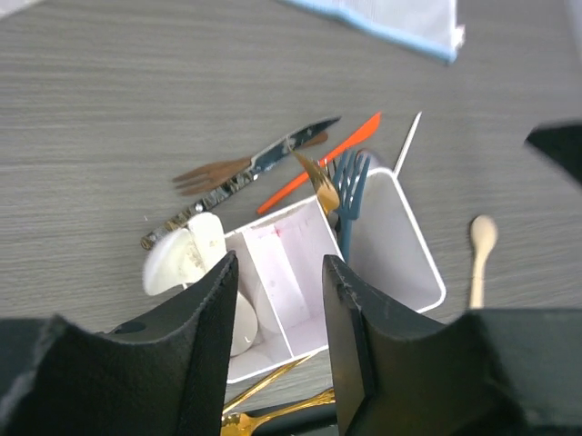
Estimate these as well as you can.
**Question:** Which one's closer to the fingers, the brown fork at (206, 177) or the blue fork at (350, 168)?
(1) the brown fork
(2) the blue fork
**Answer:** (2) the blue fork

**Question:** Ignoring left-right and up-down, how far ahead of the fingers along the approach axis is the silver knife at (265, 159)?
(1) 19 cm
(2) 11 cm
**Answer:** (1) 19 cm

**Question:** How much more must the gripper move forward for its fingers to be level with the orange knife at (368, 127)?
(1) 35 cm
(2) 25 cm
**Answer:** (2) 25 cm

**Question:** Side of the silver knife at (265, 159) with respect to the end effector: left or right?
(1) left
(2) right
**Answer:** (1) left

**Question:** Which direction and how far sideways to align the fingertips with the orange knife at (368, 127)?
(1) 9 cm right
(2) 9 cm left
**Answer:** (1) 9 cm right

